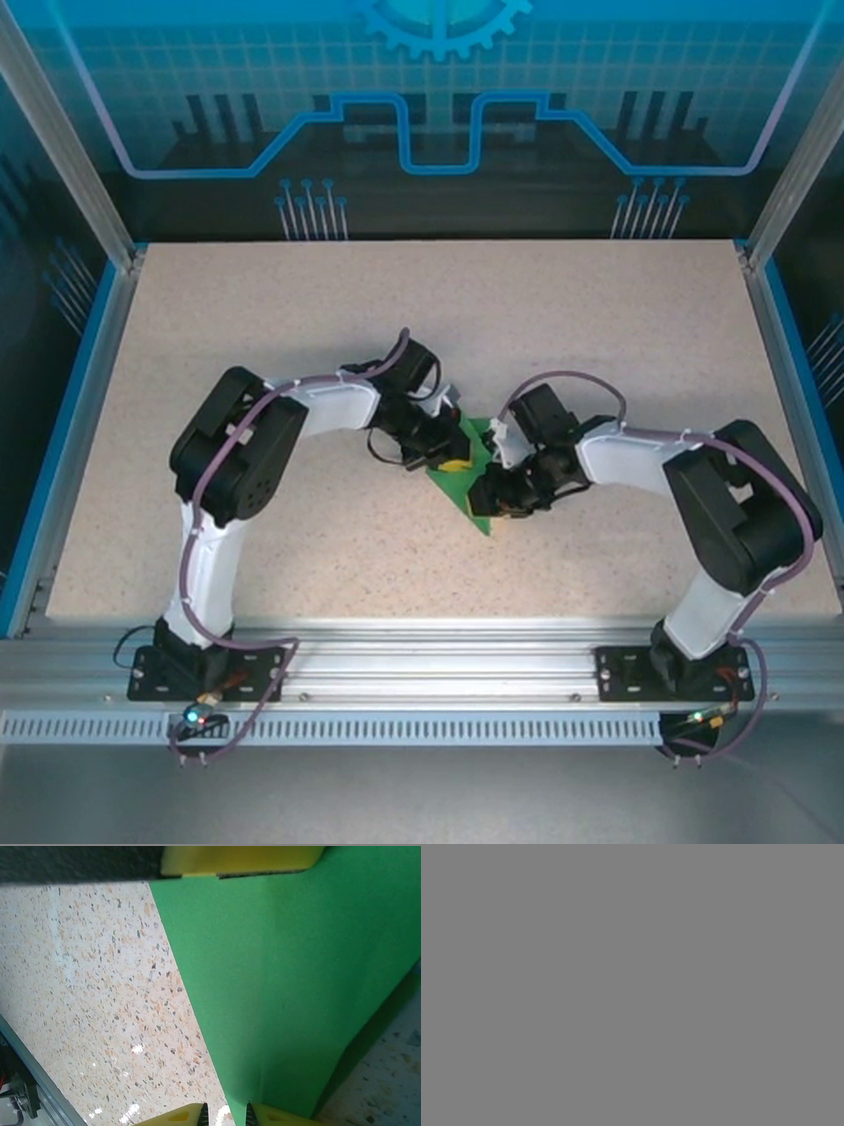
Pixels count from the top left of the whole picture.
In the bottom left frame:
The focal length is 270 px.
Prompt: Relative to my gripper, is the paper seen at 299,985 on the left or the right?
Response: right

